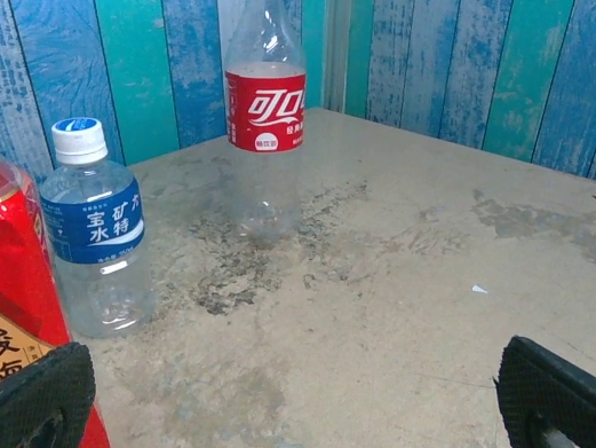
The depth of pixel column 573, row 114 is 65.0 cm.
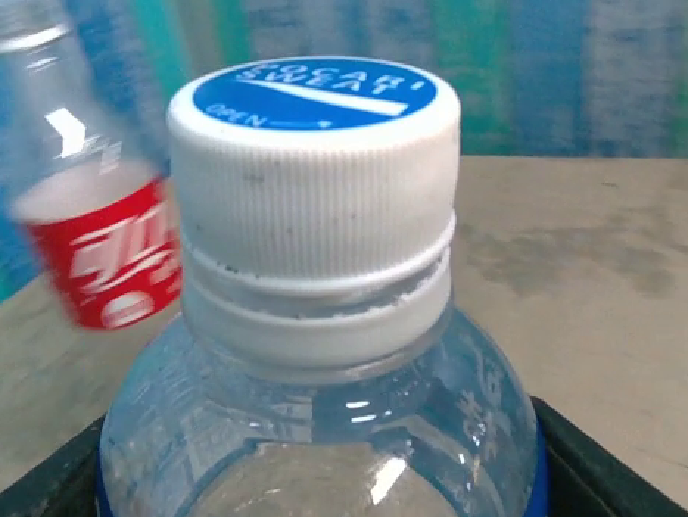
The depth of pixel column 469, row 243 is 49.2 cm.
